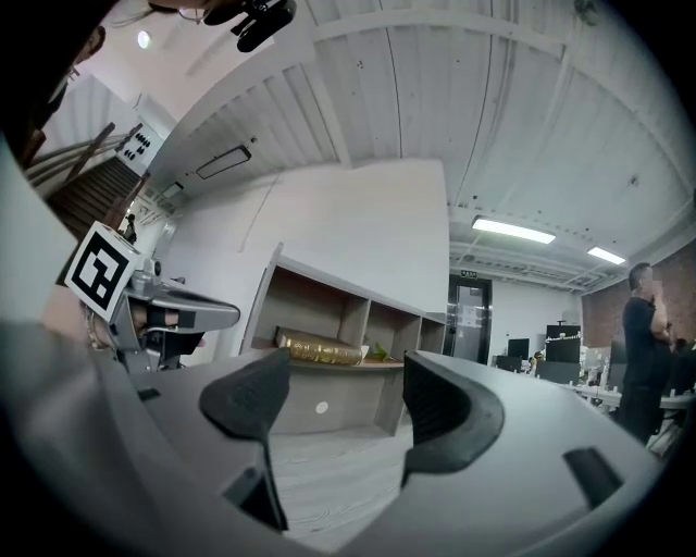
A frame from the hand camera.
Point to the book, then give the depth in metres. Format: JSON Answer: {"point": [318, 347], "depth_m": 0.4}
